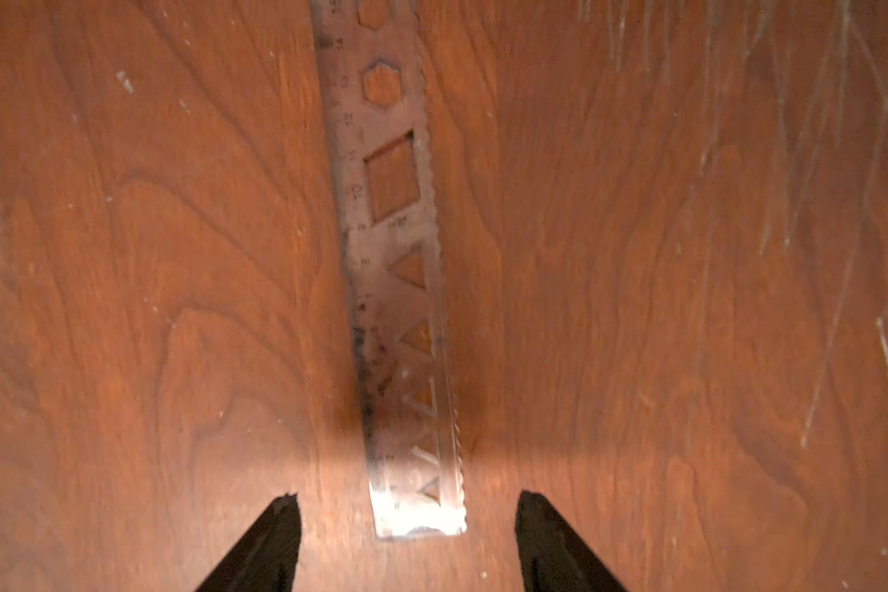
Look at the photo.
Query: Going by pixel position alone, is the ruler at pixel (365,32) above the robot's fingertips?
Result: yes
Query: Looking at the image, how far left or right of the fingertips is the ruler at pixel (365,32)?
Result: left by 15 mm
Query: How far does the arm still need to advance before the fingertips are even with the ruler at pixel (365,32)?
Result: 67 mm
